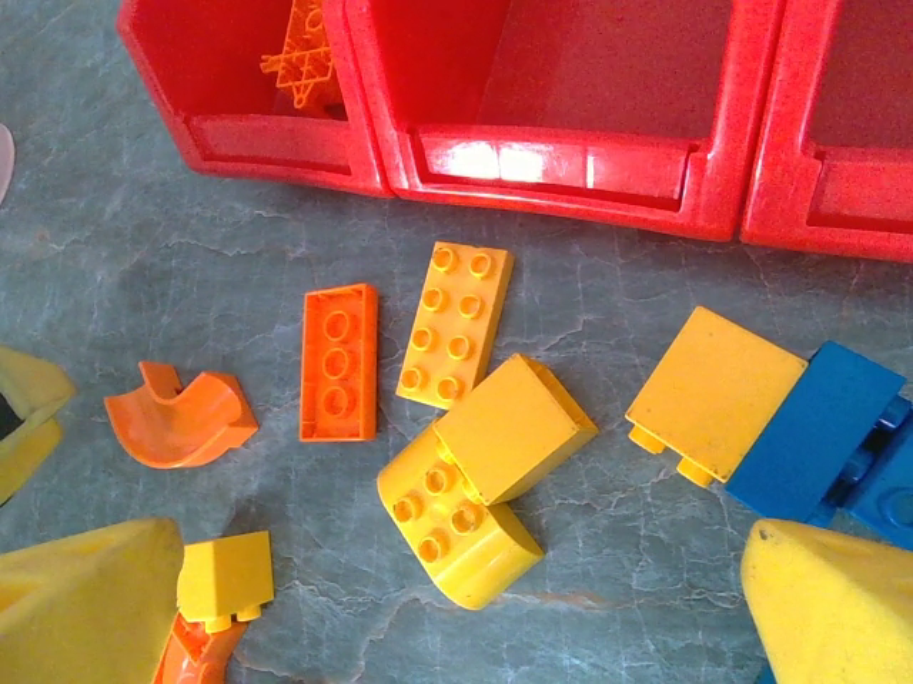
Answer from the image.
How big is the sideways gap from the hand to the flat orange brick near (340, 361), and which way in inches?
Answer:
2 left
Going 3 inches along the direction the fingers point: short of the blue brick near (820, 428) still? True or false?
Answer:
false
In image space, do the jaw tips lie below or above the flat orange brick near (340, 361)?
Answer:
below
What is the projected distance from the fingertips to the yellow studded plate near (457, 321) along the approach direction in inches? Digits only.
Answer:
5
